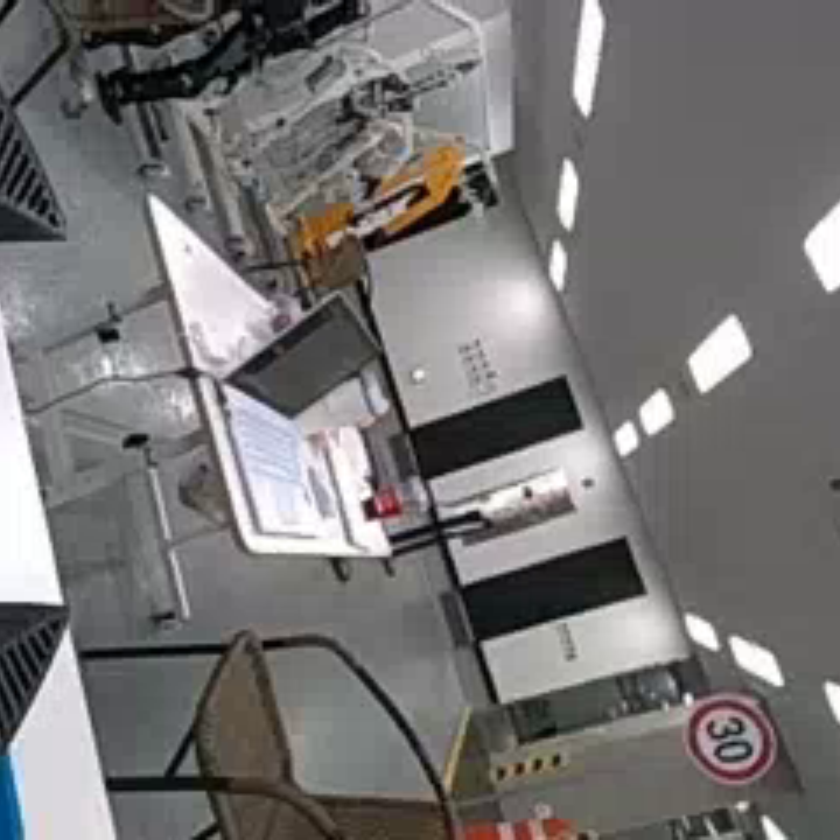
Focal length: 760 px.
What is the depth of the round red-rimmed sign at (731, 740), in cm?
402.5
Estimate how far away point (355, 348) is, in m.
1.392
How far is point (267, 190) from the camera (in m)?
5.637
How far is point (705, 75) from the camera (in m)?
3.826
